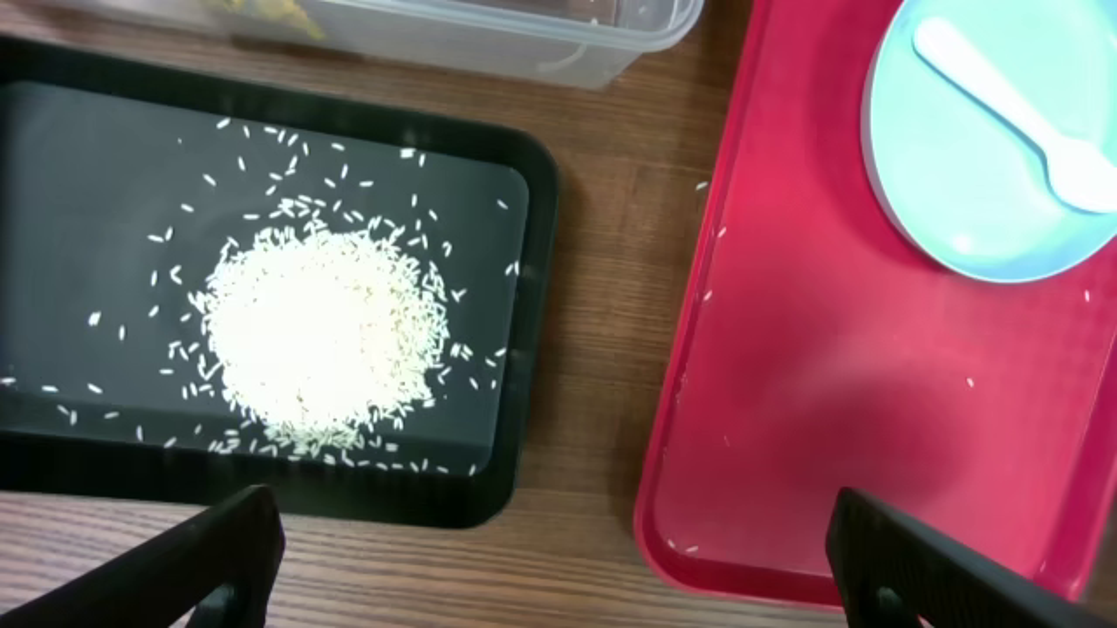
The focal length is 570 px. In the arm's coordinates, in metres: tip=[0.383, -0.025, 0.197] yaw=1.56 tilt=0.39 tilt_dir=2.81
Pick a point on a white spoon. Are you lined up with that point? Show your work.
White spoon: at (1079, 168)
Going straight down, the gripper lands at: (506, 347)
Offset right in the image ≈ 0.327 m
Offset up in the image ≈ 0.103 m
Image right, in the arm's axes = (cos(yaw), sin(yaw)) = (cos(1.56), sin(1.56)) = (0.011, 1.000)
Image up, in the arm's axes = (-sin(yaw), cos(yaw)) = (-1.000, 0.011)
Move = offset right × image right + offset up × image up = 0.327 × (0.011, 1.000) + 0.103 × (-1.000, 0.011) = (-0.099, 0.328) m
New position = tip + move = (0.383, -0.025) + (-0.099, 0.328) = (0.284, 0.303) m
Length of the move = √((-0.099)² + 0.328²) = 0.343 m
Lined up (within 0.02 m)? 0.343 ≥ 0.02, so no
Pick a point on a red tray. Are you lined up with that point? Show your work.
Red tray: at (890, 377)
Going straight down, the gripper lands at: (506, 347)
Offset right in the image ≈ 0.225 m
Offset up in the image ≈ -0.021 m
Image right, in the arm's axes = (cos(yaw), sin(yaw)) = (cos(1.56), sin(1.56)) = (0.011, 1.000)
Image up, in the arm's axes = (-sin(yaw), cos(yaw)) = (-1.000, 0.011)
Move = offset right × image right + offset up × image up = 0.225 × (0.011, 1.000) + (-0.021) × (-1.000, 0.011) = (0.023, 0.225) m
New position = tip + move = (0.383, -0.025) + (0.023, 0.225) = (0.406, 0.200) m
Length of the move = √(0.023² + 0.225²) = 0.226 m
Lined up (within 0.02 m)? 0.226 ≥ 0.02, so no
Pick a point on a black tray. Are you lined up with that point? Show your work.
Black tray: at (79, 217)
Going straight down, the gripper lands at: (506, 347)
Offset right in the image ≈ -0.201 m
Offset up in the image ≈ 0.062 m
Image right, in the arm's axes = (cos(yaw), sin(yaw)) = (cos(1.56), sin(1.56)) = (0.011, 1.000)
Image up, in the arm's axes = (-sin(yaw), cos(yaw)) = (-1.000, 0.011)
Move = offset right × image right + offset up × image up = -0.201 × (0.011, 1.000) + 0.062 × (-1.000, 0.011) = (-0.064, -0.200) m
New position = tip + move = (0.383, -0.025) + (-0.064, -0.200) = (0.319, -0.225) m
Length of the move = √((-0.064)² + (-0.200)²) = 0.210 m
Lined up (within 0.02 m)? 0.210 ≥ 0.02, so no
